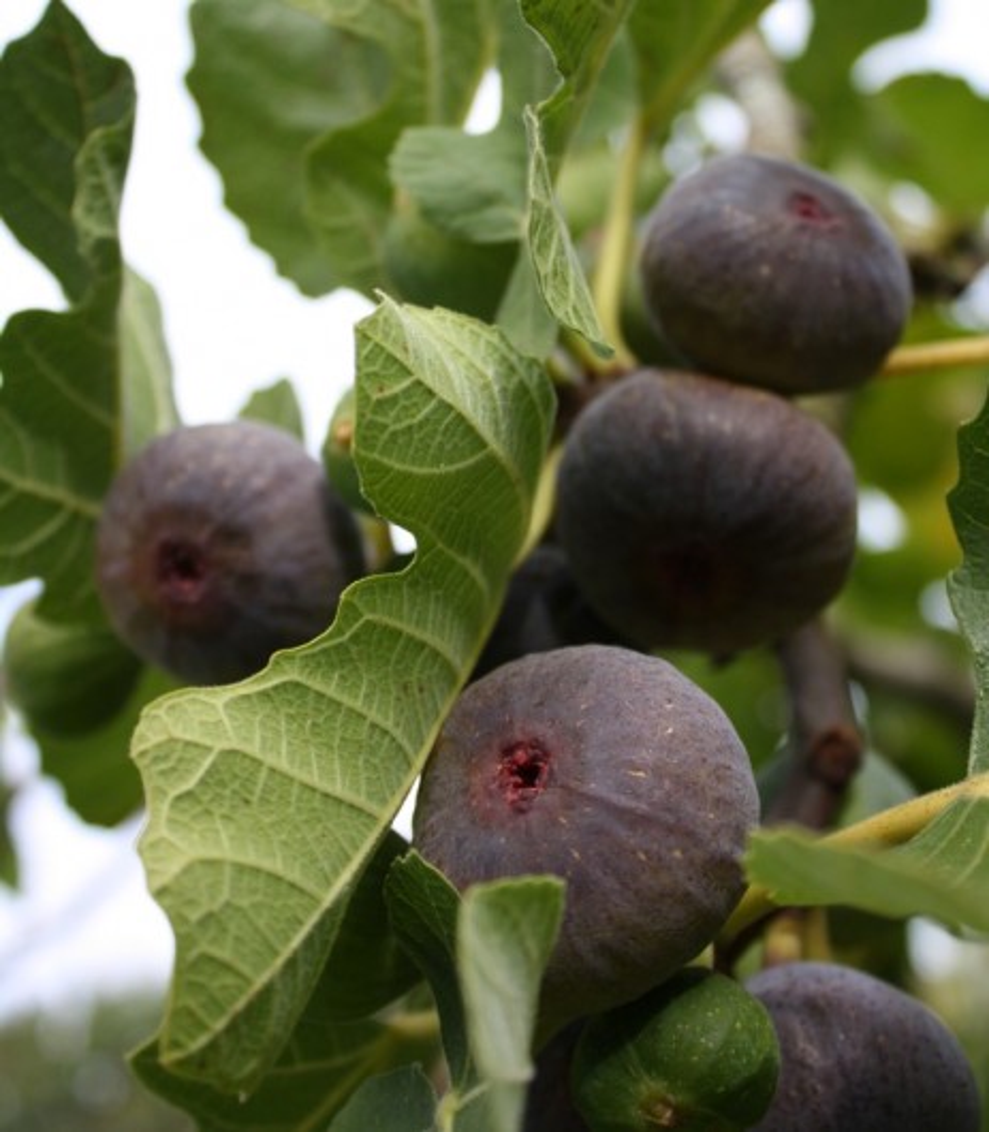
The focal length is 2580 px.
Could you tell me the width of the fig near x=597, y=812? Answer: 4.8 centimetres
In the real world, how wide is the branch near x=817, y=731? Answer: 1.3 centimetres
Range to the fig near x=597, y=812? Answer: 35.6 centimetres
